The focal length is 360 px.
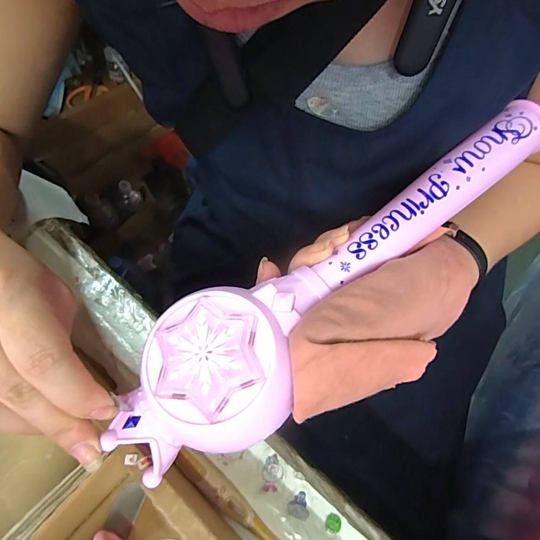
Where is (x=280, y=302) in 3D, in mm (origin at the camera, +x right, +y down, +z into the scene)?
(6, 18, 188)

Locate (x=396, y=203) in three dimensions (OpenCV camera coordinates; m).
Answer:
(0.075, -0.039, 0.213)

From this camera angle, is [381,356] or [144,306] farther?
[144,306]

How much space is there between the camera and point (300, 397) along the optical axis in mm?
168

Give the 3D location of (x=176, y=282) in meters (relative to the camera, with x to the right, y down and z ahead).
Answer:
(-0.124, 0.018, 0.474)

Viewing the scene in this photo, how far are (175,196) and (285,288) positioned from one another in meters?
1.088

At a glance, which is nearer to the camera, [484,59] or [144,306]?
[484,59]

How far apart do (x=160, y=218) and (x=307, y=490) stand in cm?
92.4

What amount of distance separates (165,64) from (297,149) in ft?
0.311

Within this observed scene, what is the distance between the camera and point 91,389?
0.159 m

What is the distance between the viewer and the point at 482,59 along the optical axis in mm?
184

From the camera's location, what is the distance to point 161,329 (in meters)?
0.187

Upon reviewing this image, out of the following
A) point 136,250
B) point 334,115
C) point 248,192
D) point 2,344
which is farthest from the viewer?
point 136,250

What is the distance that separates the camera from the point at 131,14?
7.62 inches

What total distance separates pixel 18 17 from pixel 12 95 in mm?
60

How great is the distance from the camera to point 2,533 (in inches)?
8.56

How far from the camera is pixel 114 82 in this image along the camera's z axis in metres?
0.797

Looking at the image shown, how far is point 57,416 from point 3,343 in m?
0.040

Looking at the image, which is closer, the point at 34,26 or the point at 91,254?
the point at 34,26

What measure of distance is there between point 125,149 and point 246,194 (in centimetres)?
63.0

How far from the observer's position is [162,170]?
1.138m

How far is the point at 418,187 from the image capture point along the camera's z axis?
0.707 feet

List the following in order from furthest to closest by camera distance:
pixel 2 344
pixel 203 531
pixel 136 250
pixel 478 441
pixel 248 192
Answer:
pixel 136 250, pixel 478 441, pixel 248 192, pixel 203 531, pixel 2 344
